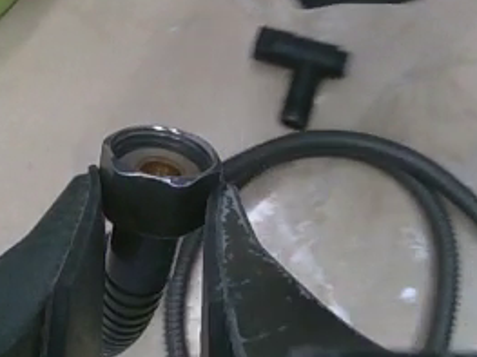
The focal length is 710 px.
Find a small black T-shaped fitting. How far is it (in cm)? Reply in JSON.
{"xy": [314, 60], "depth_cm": 47.0}
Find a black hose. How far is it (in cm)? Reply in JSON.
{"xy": [423, 178], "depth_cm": 43.6}
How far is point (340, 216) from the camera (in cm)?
44.4
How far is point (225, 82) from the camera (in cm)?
49.0
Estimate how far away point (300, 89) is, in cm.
46.3
